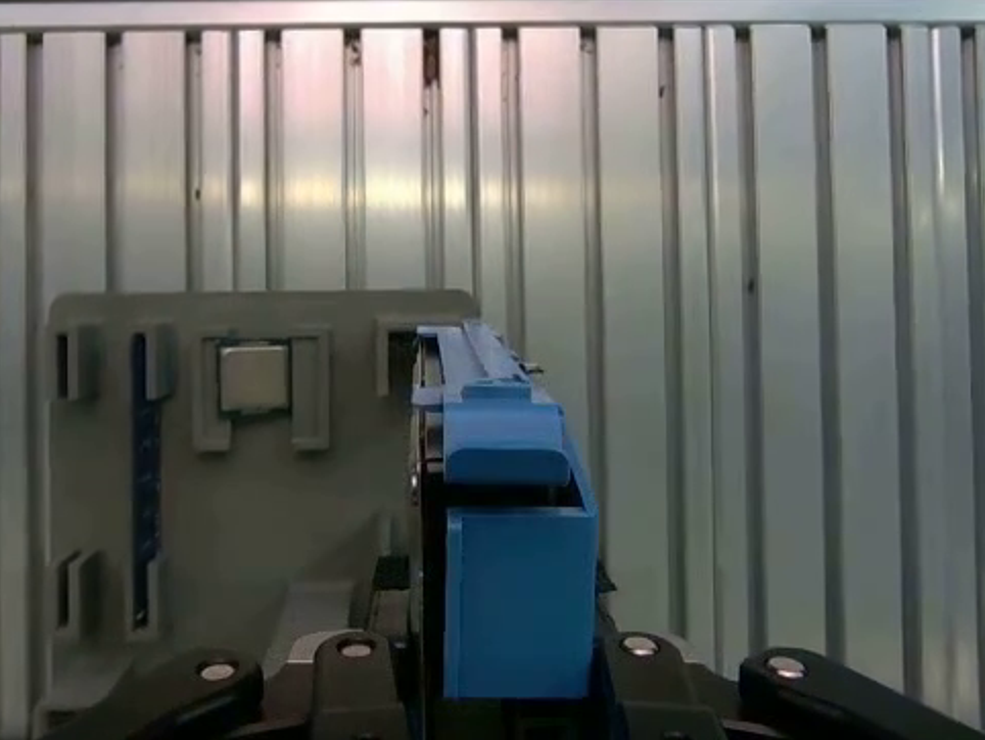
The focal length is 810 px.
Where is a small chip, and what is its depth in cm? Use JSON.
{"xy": [258, 379], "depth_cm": 38.7}
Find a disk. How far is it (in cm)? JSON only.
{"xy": [503, 538], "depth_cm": 11.0}
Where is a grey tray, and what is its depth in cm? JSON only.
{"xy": [262, 557], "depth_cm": 39.3}
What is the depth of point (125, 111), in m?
0.407
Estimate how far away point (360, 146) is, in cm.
41.1
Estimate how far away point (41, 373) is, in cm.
40.2
